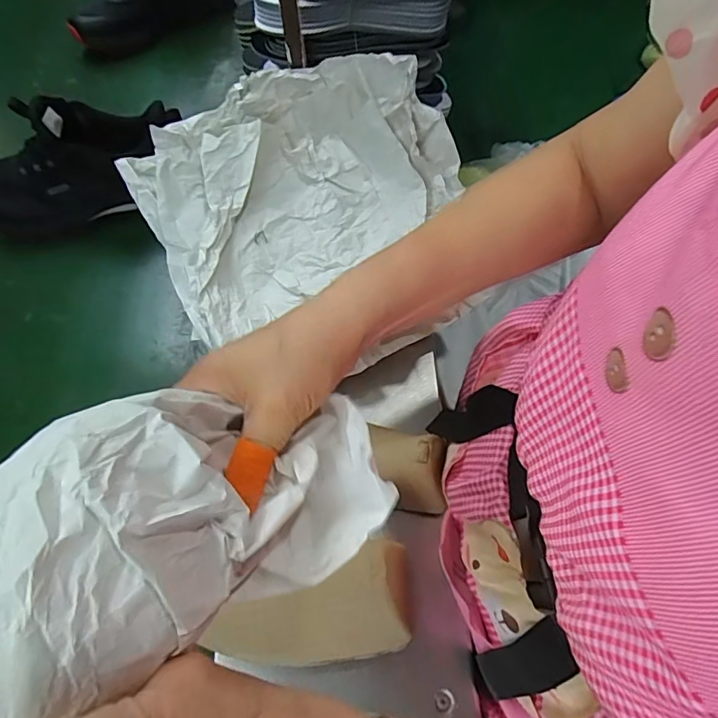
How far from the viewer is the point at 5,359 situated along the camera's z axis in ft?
2.169

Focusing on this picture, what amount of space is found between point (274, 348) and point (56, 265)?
599 mm

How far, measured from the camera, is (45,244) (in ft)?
2.341

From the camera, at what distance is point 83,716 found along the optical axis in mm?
183

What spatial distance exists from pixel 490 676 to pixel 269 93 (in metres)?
0.634

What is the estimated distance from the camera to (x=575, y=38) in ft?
6.543

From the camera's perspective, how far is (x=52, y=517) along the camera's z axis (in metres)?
0.198

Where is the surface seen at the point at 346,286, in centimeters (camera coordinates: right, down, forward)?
(-0.7, -3.9, 26.8)

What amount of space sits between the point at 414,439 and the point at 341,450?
0.678ft

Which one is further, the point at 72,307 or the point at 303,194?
the point at 72,307

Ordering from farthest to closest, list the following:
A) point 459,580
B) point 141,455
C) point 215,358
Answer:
point 459,580, point 215,358, point 141,455

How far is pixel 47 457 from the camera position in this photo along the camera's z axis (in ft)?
0.678

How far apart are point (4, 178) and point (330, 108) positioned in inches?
18.71

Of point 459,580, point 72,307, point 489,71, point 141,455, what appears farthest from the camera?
point 489,71

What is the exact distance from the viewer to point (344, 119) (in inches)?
23.68

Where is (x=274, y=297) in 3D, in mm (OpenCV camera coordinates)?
(-97, -72, 570)

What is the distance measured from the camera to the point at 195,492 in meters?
0.222

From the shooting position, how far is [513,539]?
319 millimetres

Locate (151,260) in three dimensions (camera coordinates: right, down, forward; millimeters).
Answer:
(-298, -143, 712)

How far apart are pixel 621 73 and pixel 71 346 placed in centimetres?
226.7

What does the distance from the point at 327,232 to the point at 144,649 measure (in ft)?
1.542

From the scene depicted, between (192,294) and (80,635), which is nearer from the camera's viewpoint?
(80,635)

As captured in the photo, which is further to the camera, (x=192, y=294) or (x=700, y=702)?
(x=192, y=294)
